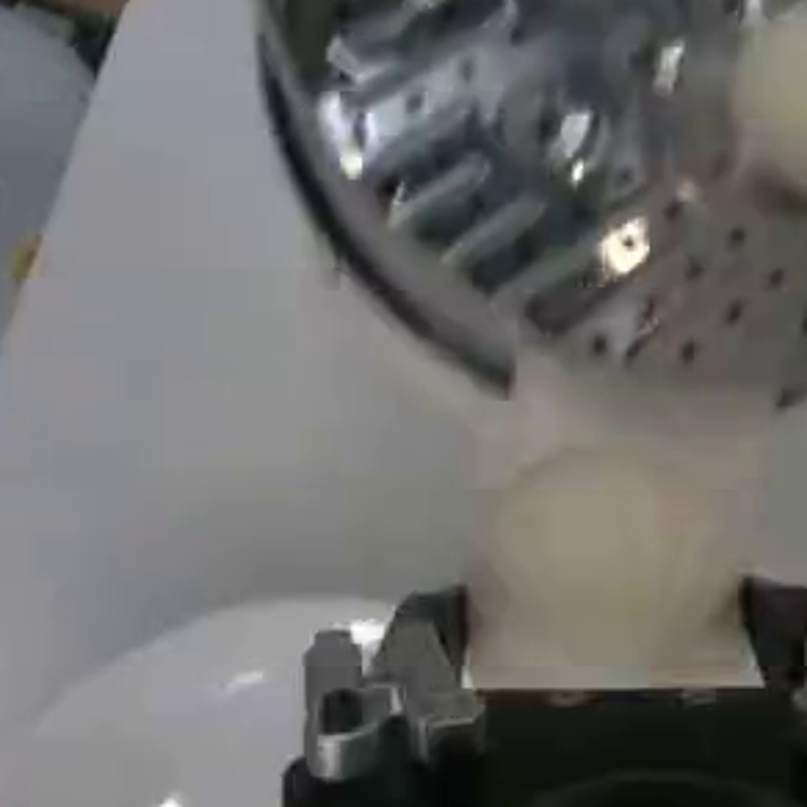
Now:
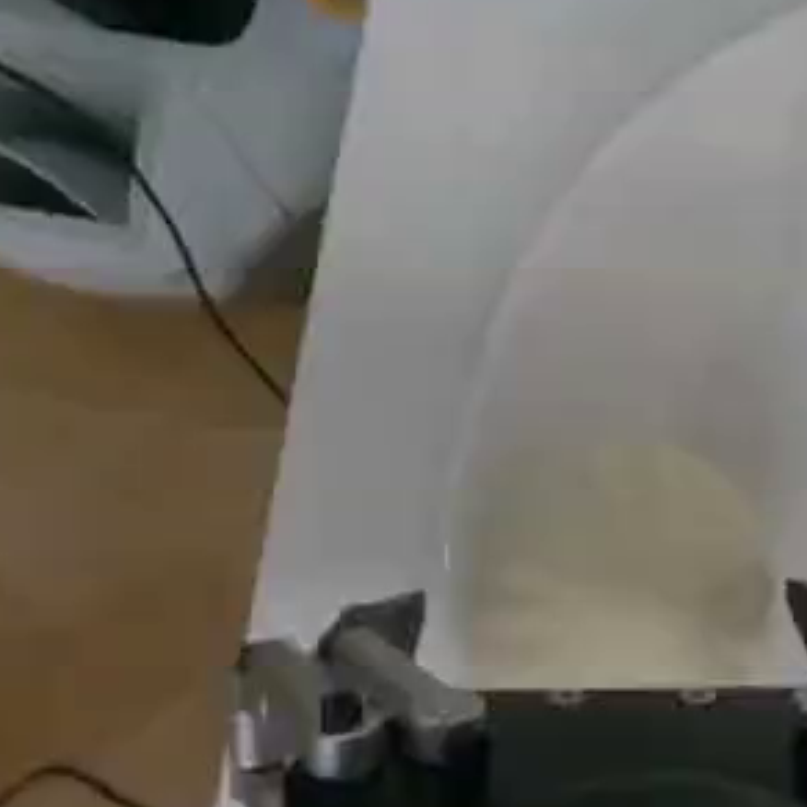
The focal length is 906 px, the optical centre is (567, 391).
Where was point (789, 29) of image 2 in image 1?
[178, 632]
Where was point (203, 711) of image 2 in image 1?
out of view
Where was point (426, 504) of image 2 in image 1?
out of view
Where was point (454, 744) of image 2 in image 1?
on the gripper
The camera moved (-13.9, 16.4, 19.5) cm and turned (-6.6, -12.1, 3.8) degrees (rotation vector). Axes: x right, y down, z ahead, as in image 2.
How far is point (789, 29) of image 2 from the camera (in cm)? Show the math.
Match in image 1: (178, 632)
Lens distortion: small
Without the rotation = (178, 632) rotated by (6.6, 12.1, -3.8) degrees = (407, 529)
Shift in y = 529 − 29 = 500 px
Pixels from centre = 529 − 391 = 138 px
Depth = (focal length × move down − pixels from centre × move ahead) ÷ shift = (906 × 16.4 − 138 × 19.5) ÷ 500 = (14858.4 − 2691) ÷ 500 = 12167.4 ÷ 500 = 24.3 cm
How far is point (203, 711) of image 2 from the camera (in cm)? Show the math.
Match in image 1: out of view, so can't triangulate
Estimated depth ≈ 97.1 cm
